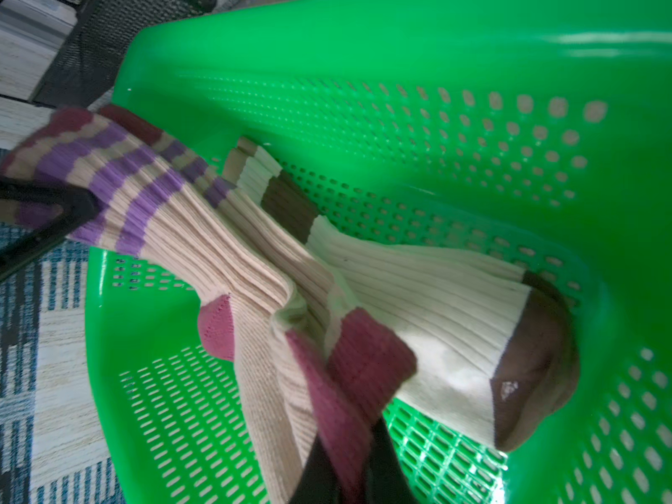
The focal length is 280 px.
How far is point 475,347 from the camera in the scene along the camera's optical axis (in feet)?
0.395

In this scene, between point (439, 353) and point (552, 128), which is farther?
point (439, 353)

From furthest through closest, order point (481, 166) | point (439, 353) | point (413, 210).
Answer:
point (413, 210) → point (439, 353) → point (481, 166)

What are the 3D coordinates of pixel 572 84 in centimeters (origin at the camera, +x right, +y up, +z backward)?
(5.4, 3.6, -6.2)

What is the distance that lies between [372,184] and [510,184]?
0.295 ft

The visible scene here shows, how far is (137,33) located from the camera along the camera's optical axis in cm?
20.6

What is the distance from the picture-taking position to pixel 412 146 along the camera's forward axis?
0.126 meters

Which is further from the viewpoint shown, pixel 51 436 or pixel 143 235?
pixel 51 436

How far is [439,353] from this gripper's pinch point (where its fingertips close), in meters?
0.055

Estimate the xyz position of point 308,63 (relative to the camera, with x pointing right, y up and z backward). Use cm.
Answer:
(-1.1, 6.8, -11.0)

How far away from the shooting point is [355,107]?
118 mm

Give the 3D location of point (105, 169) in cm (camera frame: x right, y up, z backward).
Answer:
(-13.6, 4.6, -17.5)

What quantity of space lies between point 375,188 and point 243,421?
0.199 metres

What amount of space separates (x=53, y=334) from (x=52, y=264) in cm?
9.9

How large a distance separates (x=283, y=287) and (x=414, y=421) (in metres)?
0.109

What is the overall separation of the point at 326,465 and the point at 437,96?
0.329 feet

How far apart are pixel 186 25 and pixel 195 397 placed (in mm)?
247

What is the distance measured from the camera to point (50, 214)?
174 mm

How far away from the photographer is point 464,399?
126 mm

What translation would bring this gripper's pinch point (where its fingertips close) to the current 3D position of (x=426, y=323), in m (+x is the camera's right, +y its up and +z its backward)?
(0.039, 0.017, -0.043)

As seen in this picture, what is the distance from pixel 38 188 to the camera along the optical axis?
165 mm

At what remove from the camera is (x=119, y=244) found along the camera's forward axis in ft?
0.609

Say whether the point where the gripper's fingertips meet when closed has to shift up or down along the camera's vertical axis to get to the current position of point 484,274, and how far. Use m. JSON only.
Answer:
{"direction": "up", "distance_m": 0.040}

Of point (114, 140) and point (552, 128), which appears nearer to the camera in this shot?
point (552, 128)

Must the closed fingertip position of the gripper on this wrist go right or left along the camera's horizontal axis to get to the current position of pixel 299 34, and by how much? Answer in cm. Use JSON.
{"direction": "left", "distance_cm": 1.9}

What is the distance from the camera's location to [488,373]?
0.116 meters

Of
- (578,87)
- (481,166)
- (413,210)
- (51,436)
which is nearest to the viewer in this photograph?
(578,87)
